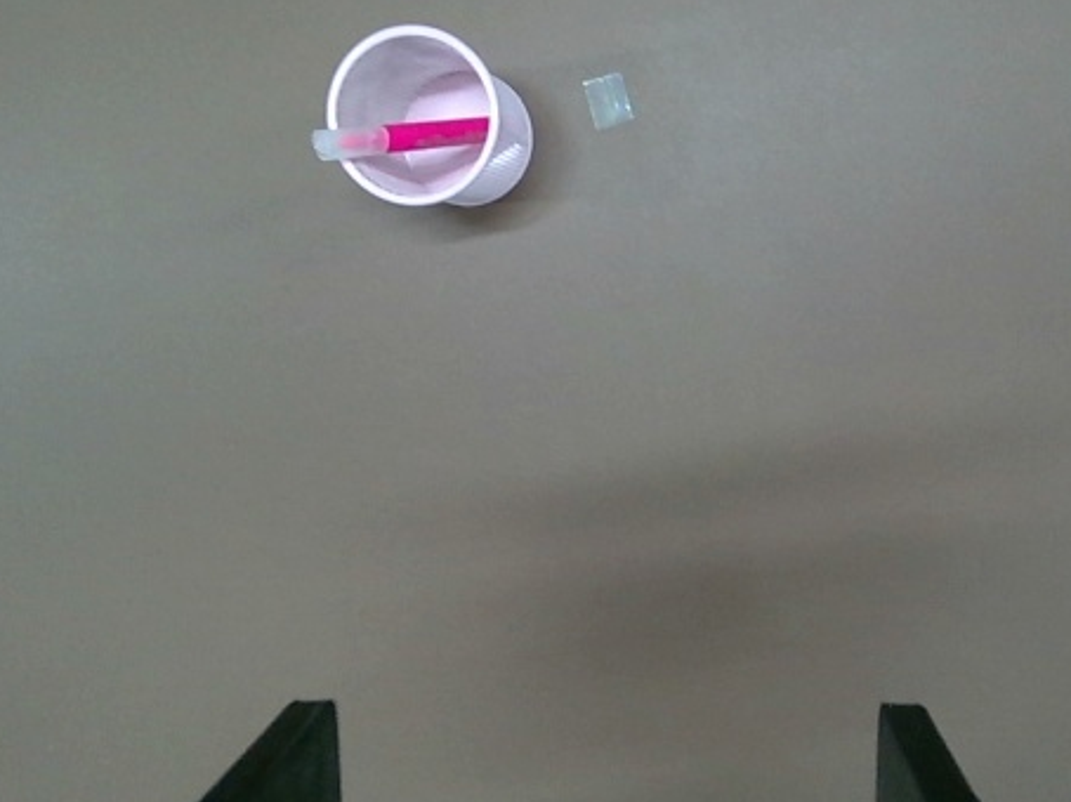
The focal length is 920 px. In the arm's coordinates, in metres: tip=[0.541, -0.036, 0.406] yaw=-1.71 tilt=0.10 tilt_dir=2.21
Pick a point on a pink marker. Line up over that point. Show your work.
Pink marker: pixel (430, 133)
Where the gripper would land: (699, 376)
Gap right in the image ≈ -0.138 m
Gap up in the image ≈ 0.143 m
Image right, in the arm's axes = (cos(yaw), sin(yaw)) = (cos(-1.71), sin(-1.71)) = (-0.139, -0.990)
Image up, in the arm's axes = (-sin(yaw), cos(yaw)) = (0.990, -0.139)
Move = gap right × image right + gap up × image up = -0.138 × (-0.139, -0.990) + 0.143 × (0.990, -0.139) = (0.161, 0.117) m
Target = tip + move = (0.541, -0.036) + (0.161, 0.117) = (0.702, 0.081) m
Distance to move = √(0.161² + 0.117²) = 0.199 m
Already lined up (within 0.02 m)? 0.199 ≥ 0.02, so no
